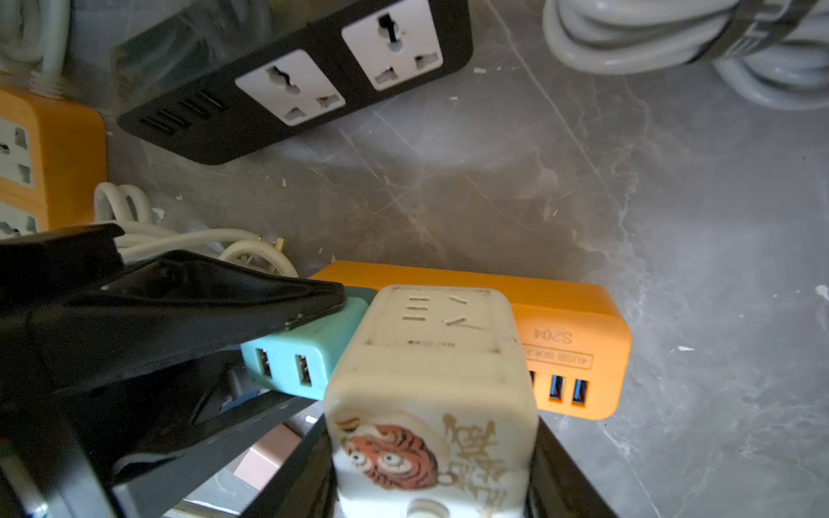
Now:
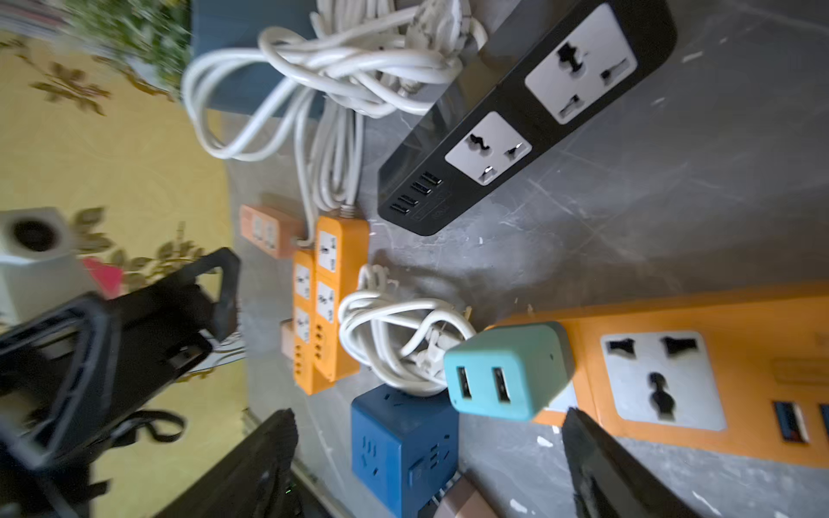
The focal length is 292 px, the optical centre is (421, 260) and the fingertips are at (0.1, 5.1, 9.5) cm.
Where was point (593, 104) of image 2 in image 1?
[406, 82]
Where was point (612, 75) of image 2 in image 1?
[423, 61]
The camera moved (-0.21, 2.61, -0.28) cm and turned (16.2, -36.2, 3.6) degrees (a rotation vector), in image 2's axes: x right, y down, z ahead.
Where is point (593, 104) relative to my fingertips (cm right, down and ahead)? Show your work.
Same point in image 1: (406, 82)
Lens distortion: small
With the camera's turn undone = (406, 82) rotated by (-16.2, 36.2, -3.6) degrees = (591, 159)
Shift in y = 159 - 104 = 55 px
Pixels from centre = 159 - 260 = -101 px
Depth = (focal length × move down - pixels from centre × move ahead) / shift = (292 × 2.61 - (-101) × (-0.28)) / 55 = (762.12 - 28.28) / 55 = 733.84 / 55 = 13.3 cm
Right of the camera ≈ 7.8 cm
Down from the camera ≈ -6.6 cm
From the fingertips = (right, down, depth) - fingertips = (7.8, -6.6, 13.3) - (0.1, 5.1, 9.5) = (7.7, -11.7, 3.8) cm
Is that point where the fingertips would close? no
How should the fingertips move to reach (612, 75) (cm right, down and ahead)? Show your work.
Same point in image 1: (423, 61)
Lens distortion: small
With the camera's turn undone = (423, 61) rotated by (-16.2, 36.2, -3.6) degrees = (609, 134)
Shift in y = 134 - 75 = 59 px
Pixels from centre = 134 - 260 = -126 px
Depth = (focal length × move down - pixels from centre × move ahead) / shift = (292 × 2.61 - (-126) × (-0.28)) / 59 = (762.12 - 35.28) / 59 = 726.84 / 59 = 12.3 cm
Right of the camera ≈ 8.1 cm
Down from the camera ≈ -7.3 cm
From the fingertips = (right, down, depth) - fingertips = (8.1, -7.3, 12.3) - (0.1, 5.1, 9.5) = (8.0, -12.4, 2.8) cm
Is that point where the fingertips would close? no
